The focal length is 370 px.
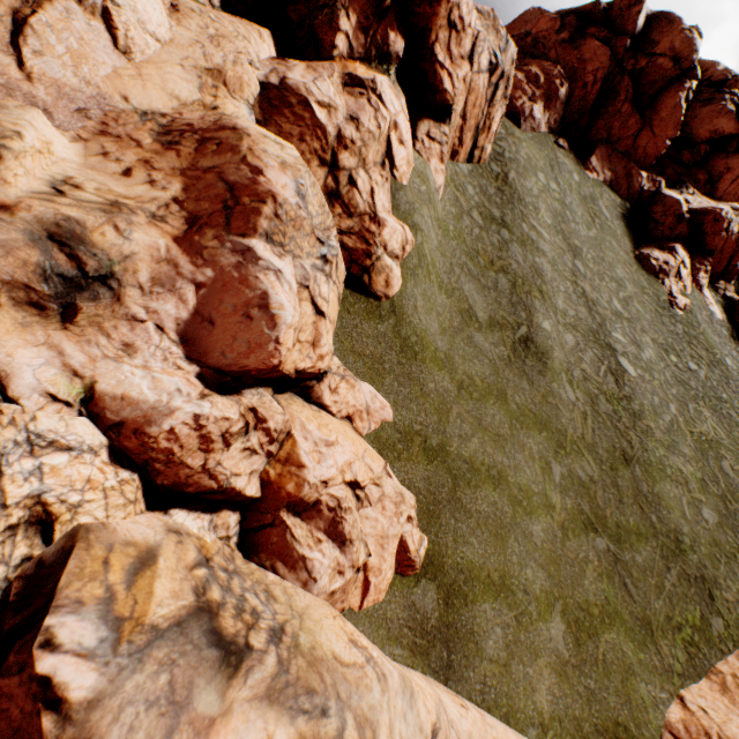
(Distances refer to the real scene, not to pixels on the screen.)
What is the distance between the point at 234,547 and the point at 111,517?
2944mm

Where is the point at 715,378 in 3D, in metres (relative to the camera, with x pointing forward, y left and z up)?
(26.38, -24.69, -0.62)

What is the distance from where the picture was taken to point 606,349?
2169 centimetres

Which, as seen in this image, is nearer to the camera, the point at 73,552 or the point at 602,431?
the point at 73,552

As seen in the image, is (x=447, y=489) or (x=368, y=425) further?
(x=447, y=489)

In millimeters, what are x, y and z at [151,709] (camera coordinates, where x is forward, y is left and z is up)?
(4414, 2600, -4062)

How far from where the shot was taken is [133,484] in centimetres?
643

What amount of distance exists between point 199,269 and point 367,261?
6267 mm

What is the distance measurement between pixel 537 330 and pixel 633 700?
48.0 feet

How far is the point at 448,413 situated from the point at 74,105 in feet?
43.2

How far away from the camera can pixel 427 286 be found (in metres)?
14.9

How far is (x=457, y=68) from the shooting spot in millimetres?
16828

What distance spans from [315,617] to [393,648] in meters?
4.02

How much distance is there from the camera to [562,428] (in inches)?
687

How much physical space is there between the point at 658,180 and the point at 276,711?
4495 cm

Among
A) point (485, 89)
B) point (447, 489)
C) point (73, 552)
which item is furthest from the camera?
point (485, 89)

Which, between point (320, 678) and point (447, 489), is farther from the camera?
point (447, 489)

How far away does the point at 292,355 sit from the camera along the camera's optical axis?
7.99 m

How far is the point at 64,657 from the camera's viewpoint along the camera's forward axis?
408cm

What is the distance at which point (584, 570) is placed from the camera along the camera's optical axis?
14.7m

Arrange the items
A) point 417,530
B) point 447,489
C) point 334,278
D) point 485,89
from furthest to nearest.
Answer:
point 485,89 > point 447,489 > point 417,530 > point 334,278

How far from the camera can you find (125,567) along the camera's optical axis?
543 cm

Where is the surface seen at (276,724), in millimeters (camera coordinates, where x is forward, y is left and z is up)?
(5418, 1363, -5206)
